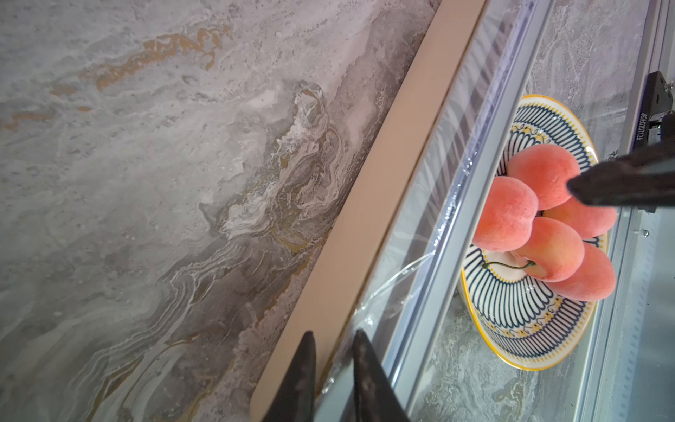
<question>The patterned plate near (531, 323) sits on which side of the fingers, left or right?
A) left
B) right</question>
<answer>B) right</answer>
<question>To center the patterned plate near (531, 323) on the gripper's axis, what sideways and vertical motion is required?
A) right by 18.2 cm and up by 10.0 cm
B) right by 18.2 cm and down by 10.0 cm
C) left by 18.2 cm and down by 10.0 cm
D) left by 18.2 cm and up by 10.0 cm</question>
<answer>B) right by 18.2 cm and down by 10.0 cm</answer>
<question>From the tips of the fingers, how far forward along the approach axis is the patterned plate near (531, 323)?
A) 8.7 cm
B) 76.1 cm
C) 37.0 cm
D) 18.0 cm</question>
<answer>A) 8.7 cm</answer>
